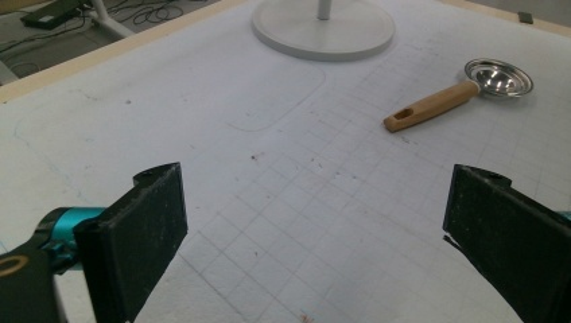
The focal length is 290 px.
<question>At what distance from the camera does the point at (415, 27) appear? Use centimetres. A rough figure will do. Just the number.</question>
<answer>44</answer>
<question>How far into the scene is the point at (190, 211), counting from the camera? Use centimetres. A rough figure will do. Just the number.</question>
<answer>22</answer>
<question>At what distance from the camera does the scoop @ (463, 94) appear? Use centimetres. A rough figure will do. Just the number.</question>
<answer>30</answer>
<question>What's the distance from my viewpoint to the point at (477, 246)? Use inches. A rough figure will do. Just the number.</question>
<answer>3</answer>
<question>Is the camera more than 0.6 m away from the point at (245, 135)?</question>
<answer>Nope</answer>
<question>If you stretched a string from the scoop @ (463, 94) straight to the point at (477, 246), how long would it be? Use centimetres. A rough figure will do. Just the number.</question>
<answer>27</answer>
